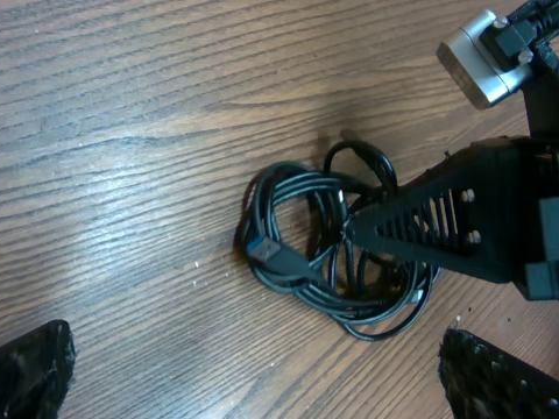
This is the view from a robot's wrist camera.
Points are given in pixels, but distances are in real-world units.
From pixel [142, 105] to pixel [558, 208] it is 201 millimeters.
Measured from the camera, pixel [8, 293] is 165 millimeters away.
In this image, the depth of pixel [387, 236] is roughly 215 millimeters.
A string stretched from pixel [335, 172] to pixel [77, 189] would measure 158 millimeters.
The camera sees pixel [335, 172] at a depth of 258 millimeters.
